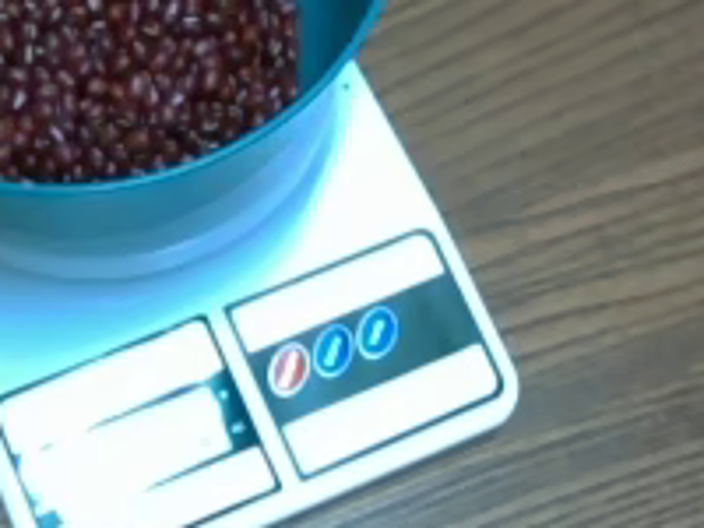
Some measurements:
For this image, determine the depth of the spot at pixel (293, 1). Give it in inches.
13.7

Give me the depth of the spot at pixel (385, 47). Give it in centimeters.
40.5

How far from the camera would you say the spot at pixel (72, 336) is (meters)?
0.322

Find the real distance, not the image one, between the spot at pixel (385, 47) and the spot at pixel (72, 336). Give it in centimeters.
15.4

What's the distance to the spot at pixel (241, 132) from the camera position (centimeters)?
32.7

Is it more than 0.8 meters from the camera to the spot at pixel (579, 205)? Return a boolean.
false

